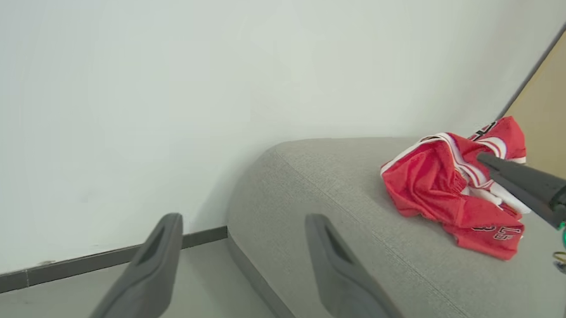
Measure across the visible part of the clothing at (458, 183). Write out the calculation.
Real size ~ 17.2 cm
Edge pixels: (447, 133), (474, 249)
Size in pixels = sqrt((474 - 447)**2 + (249 - 133)**2) = 119 px
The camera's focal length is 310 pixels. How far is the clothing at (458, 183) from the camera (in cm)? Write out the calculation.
Depth = focal length * real size / size in pixels = 310 * 17.2 / 119 = 44.8 cm
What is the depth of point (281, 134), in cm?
68.3
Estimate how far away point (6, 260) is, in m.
0.492
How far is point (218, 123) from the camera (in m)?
0.564
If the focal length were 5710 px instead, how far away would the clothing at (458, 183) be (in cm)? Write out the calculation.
Depth = focal length * real size / size in pixels = 5710 * 17.2 / 119 = 825.3 cm
